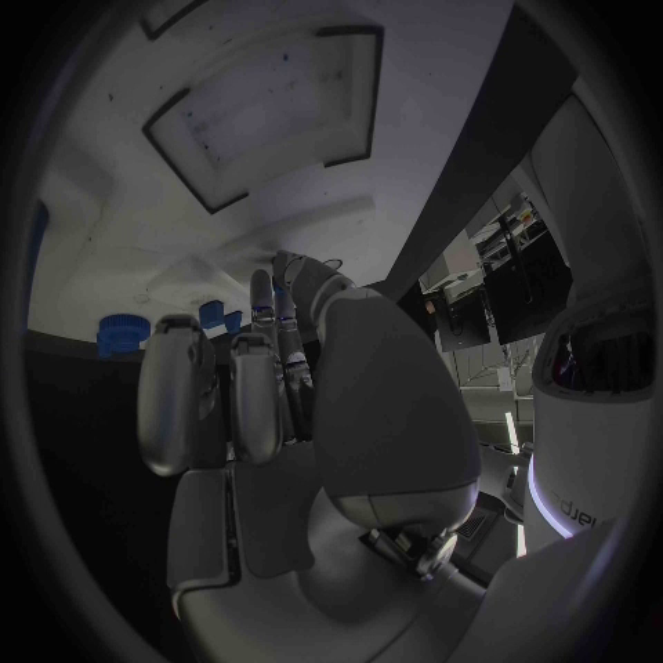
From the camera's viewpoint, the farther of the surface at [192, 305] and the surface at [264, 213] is the surface at [192, 305].
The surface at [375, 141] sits 2.8 inches from the camera.
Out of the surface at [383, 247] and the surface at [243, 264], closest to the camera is the surface at [243, 264].
